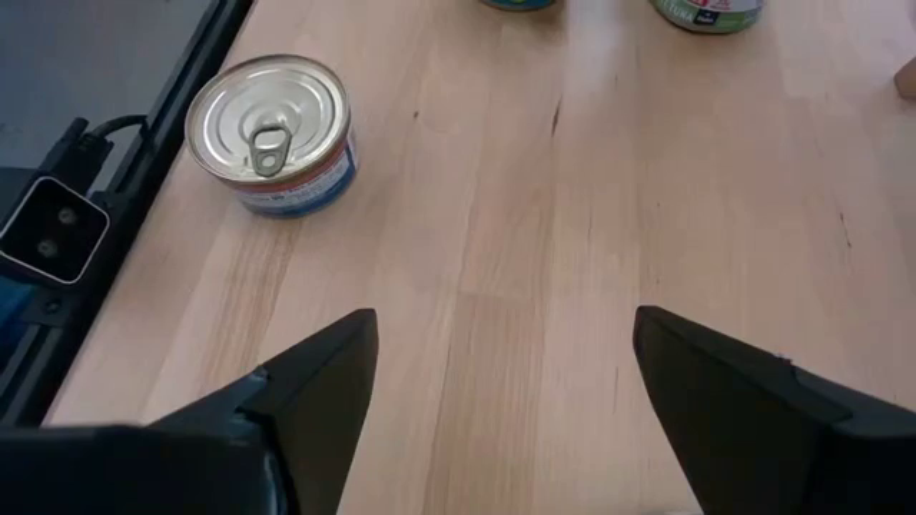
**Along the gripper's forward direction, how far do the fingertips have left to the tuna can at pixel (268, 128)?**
156mm.

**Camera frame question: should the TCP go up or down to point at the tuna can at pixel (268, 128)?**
Up.

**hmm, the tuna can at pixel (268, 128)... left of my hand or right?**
Left.

